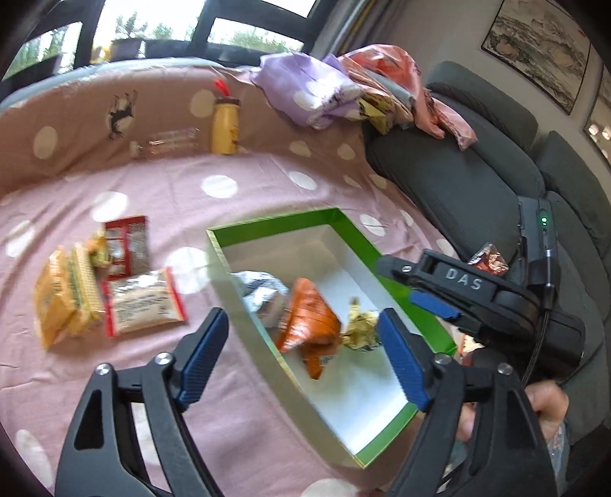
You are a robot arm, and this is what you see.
Q: Taking the silver packet @ (260, 294) as the reference, how far behind it is the green box @ (275, 221) in depth? Use cm. Digits only.
A: 6.6
Q: Range to the red-edged packet @ (143, 306)? Use cm. Digits only.
A: 20.4
Q: Distance, the grey sofa @ (458, 171) to the orange packet @ (309, 321)? Use cm. Digits only.
A: 76.8
Q: In three-dimensional space, how far apart are the red packet @ (128, 244) and the yellow bottle @ (225, 127)? Use cm. Digits only.
A: 37.1
Q: Who is nearer to the camera, pixel (243, 364) or the grey sofa @ (458, 171)?
A: pixel (243, 364)
Q: Kindly provide the distance between the crumpled yellow packet @ (361, 329) and the red-edged packet @ (143, 306). Use cm. Digits only.
A: 24.6
Q: What distance is the yellow bottle @ (225, 127) from the camera at? Use cm. Digits only.
A: 46.7
Q: farther from camera: pixel (333, 60) than the crumpled yellow packet @ (361, 329)?
A: Yes
